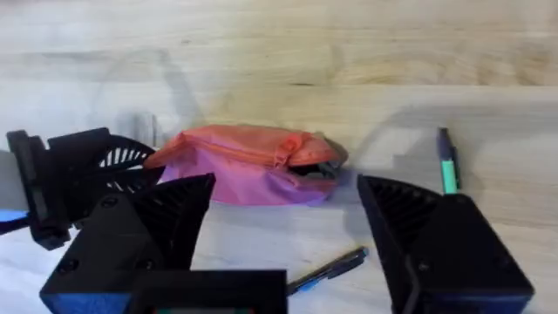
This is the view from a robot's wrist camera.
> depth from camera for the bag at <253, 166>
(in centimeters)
roughly 31 cm
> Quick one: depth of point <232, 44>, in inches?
roughly 16 in
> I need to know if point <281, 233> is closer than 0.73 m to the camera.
yes
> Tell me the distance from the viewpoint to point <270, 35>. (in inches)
roughly 15 in
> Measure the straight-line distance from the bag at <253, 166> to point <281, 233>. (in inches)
roughly 5 in
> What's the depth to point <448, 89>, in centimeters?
roughly 33 cm
